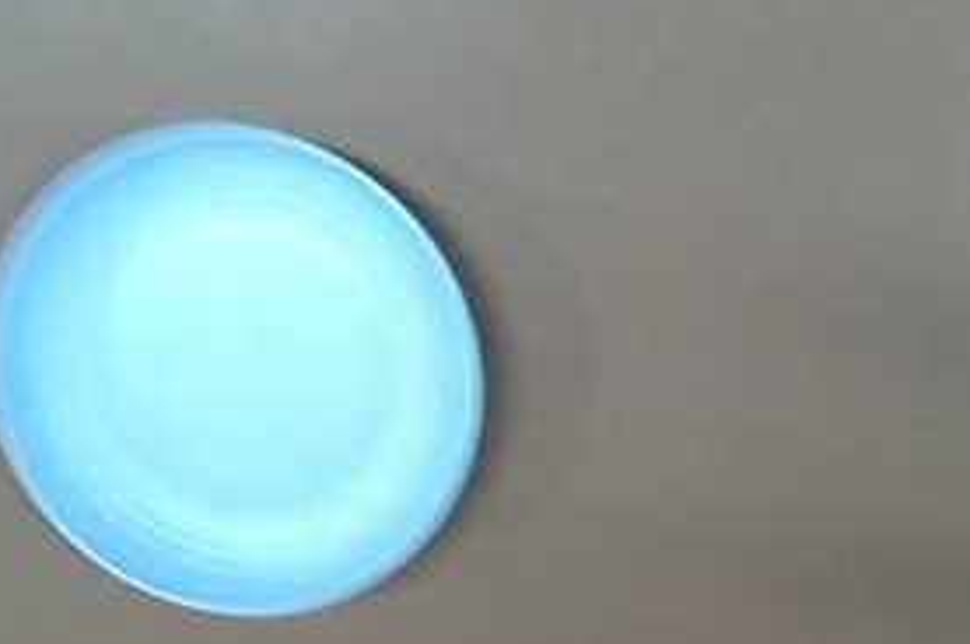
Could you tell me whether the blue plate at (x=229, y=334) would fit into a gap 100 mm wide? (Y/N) N
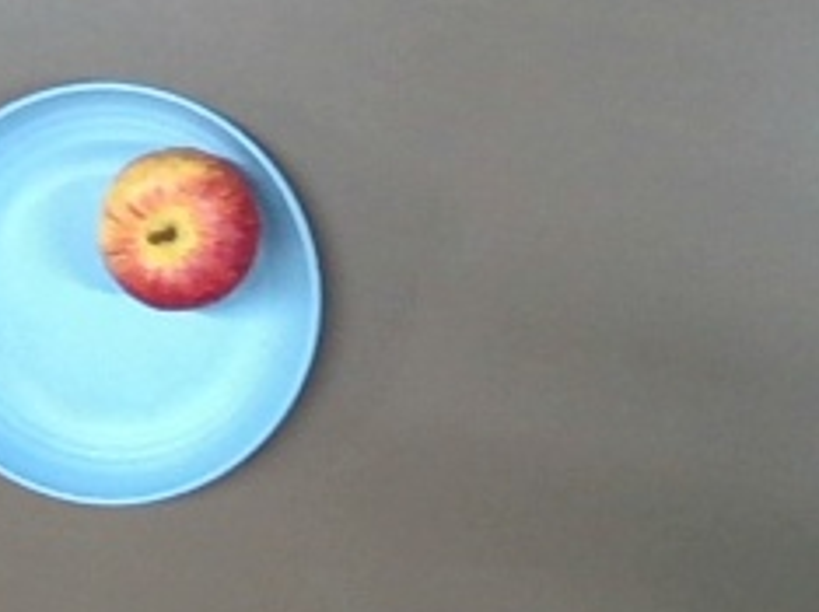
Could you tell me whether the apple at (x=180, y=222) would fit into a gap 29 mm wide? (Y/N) N
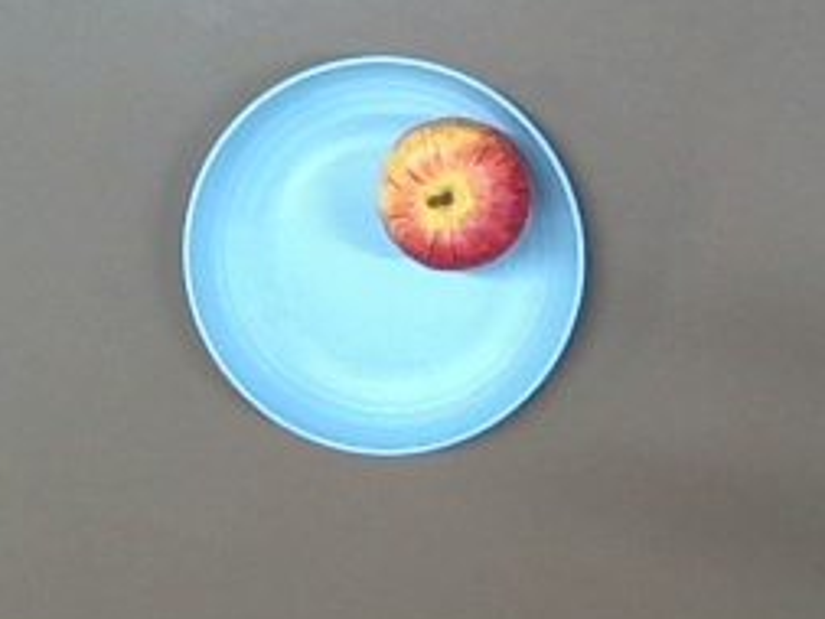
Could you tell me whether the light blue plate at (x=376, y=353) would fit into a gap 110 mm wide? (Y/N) N
